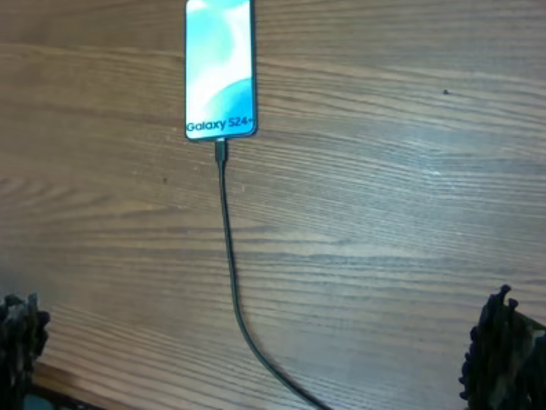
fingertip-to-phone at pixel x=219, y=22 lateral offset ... left 0.046 meters
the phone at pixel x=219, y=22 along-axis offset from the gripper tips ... 0.409 meters
